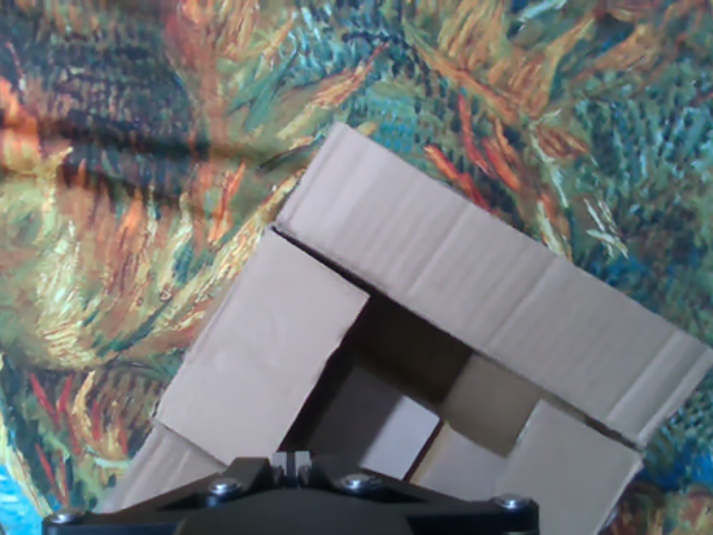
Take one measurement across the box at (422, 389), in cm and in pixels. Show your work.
Actual size ≈ 20.4 cm
Edges: (239, 278), (611, 505)
Size in the image = √((611 - 239)² + (505 - 278)²) = 436 px
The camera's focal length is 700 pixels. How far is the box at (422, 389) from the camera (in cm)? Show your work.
Depth = focal length × actual size / size in the image = 700 × 20.4 / 436 = 32.8 cm
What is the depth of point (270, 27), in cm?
45.2
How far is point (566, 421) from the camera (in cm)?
32.7
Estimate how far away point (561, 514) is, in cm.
33.0
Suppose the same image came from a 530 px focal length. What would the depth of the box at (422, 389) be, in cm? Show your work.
Depth = focal length × actual size / size in the image = 530 × 20.4 / 436 = 24.8 cm
